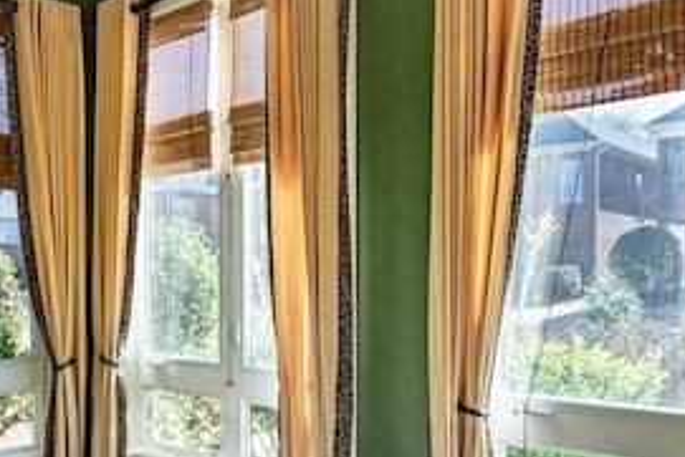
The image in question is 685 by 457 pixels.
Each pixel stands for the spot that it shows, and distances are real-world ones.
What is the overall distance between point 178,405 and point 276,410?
0.80 meters

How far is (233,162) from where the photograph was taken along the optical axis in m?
3.91

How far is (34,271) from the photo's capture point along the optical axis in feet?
13.8

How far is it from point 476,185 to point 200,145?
176 centimetres

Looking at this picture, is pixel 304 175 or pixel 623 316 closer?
pixel 623 316

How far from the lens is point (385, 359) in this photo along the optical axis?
10.4ft

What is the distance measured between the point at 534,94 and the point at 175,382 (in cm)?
250

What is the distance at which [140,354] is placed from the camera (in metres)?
4.43

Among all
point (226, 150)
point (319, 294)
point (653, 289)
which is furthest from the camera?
point (226, 150)

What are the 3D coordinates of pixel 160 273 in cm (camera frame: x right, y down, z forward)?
(-105, 27, 438)

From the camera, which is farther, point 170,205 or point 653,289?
point 170,205

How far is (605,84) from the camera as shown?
8.81 feet

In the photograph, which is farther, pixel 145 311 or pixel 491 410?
pixel 145 311

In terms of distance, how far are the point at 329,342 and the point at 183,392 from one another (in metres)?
1.36

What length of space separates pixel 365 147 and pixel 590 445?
1.48 m

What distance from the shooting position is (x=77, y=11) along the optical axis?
4537 millimetres

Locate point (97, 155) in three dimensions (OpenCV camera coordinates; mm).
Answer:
(-1429, -410, 4484)

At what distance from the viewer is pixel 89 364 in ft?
14.4

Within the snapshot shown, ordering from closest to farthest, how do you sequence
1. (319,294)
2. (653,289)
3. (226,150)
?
1. (653,289)
2. (319,294)
3. (226,150)

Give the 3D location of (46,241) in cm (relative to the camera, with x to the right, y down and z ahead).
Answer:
(-165, 8, 422)

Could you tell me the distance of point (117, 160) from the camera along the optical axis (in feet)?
14.2

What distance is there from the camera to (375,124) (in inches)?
129

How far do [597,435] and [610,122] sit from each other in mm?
1073
